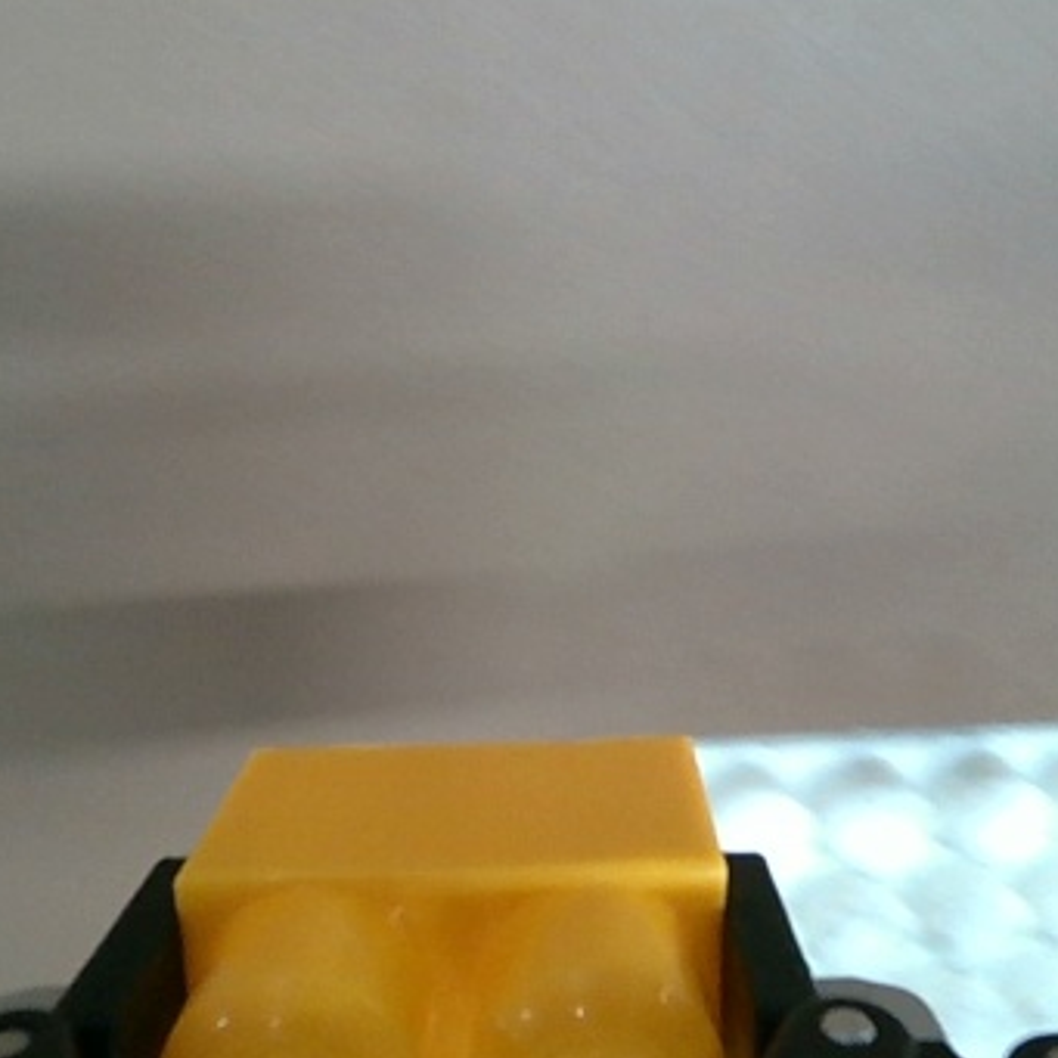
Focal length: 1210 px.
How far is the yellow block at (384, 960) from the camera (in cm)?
13.9
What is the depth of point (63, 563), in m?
0.263
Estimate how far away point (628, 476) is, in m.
0.278
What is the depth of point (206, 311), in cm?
25.4
